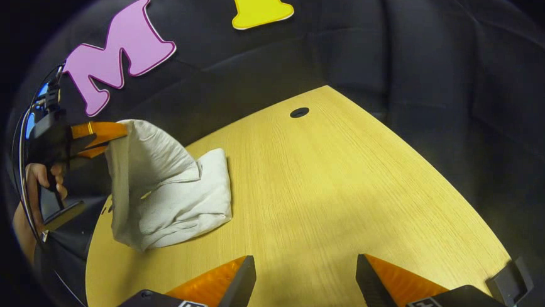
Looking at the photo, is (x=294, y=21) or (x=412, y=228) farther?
(x=294, y=21)

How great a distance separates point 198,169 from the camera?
0.446 m

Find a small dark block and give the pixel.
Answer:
(512, 282)

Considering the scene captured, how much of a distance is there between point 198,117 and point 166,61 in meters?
0.239

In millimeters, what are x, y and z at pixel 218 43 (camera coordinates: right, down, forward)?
(-155, -333, 452)

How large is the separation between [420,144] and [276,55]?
0.539 m

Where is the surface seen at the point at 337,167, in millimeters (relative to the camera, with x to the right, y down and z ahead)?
(113, 27, 336)

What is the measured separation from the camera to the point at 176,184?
0.443 m

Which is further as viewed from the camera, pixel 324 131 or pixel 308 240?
pixel 324 131

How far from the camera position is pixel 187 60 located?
18.23 inches

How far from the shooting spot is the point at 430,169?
0.806 ft

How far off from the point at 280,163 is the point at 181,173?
0.247m

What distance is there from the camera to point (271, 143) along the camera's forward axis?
1.588 feet

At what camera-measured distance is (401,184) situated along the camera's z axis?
0.831 feet

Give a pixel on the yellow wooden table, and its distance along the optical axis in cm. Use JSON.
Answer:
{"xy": [339, 194], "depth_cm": 29.0}

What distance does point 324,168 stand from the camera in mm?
347

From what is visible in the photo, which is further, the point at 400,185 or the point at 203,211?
the point at 203,211

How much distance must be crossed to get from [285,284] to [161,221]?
0.995 ft

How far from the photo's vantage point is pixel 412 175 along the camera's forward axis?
10.01 inches
